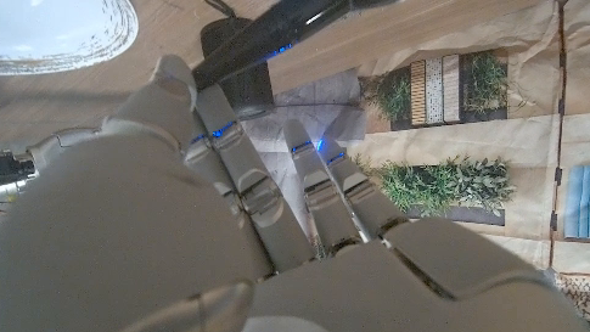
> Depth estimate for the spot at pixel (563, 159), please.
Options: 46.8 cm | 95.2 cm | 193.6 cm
46.8 cm
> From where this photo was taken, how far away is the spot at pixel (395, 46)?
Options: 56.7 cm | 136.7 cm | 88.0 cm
56.7 cm
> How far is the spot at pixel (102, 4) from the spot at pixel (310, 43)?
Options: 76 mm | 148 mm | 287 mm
287 mm
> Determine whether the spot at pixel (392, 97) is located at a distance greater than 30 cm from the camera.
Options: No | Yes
Yes
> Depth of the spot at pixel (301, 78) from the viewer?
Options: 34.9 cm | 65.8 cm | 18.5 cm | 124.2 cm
65.8 cm
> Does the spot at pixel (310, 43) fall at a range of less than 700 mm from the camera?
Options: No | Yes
Yes
